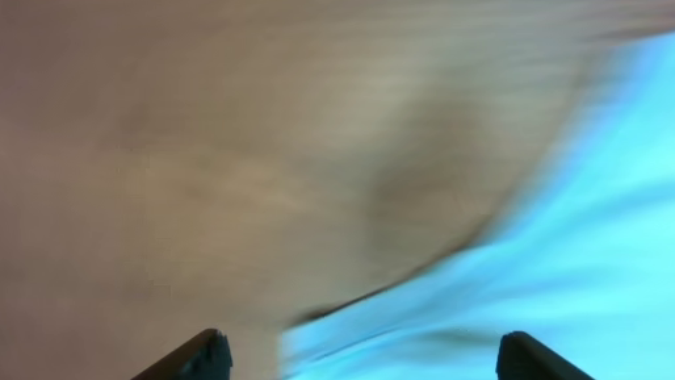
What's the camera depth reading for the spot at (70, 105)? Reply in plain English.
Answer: Roughly 22.8 centimetres.
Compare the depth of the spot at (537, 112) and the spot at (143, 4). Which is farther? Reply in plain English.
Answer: That would be the spot at (143, 4).
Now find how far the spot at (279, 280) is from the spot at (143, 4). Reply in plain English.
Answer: approx 14.8 centimetres
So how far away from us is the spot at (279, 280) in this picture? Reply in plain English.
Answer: It's roughly 21.2 centimetres from the lens.
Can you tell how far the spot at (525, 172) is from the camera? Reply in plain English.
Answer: The depth is 17.7 centimetres.
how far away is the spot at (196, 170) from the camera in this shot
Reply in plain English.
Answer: I'd say 21.5 centimetres.
